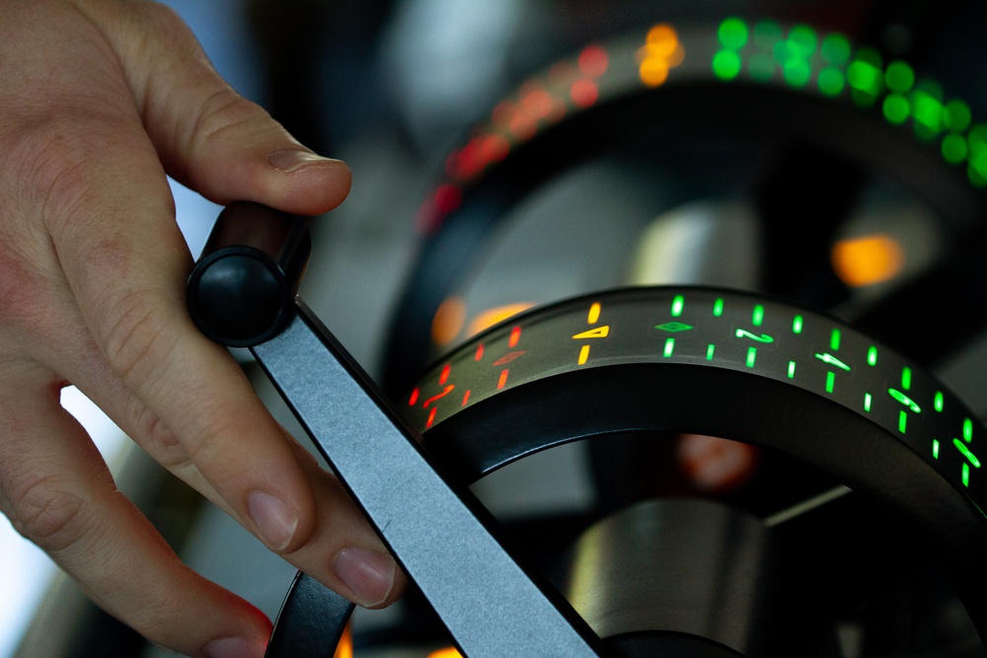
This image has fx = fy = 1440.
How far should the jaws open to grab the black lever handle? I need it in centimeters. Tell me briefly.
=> It measures about 2 centimetres.
